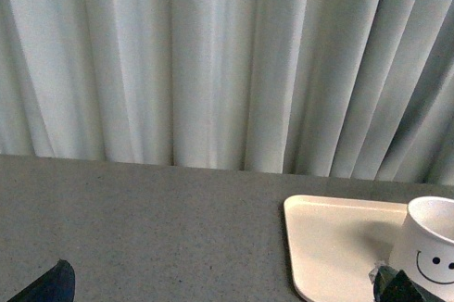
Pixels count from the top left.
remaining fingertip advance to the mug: 20.6 cm
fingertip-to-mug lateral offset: Right: 23.6 cm
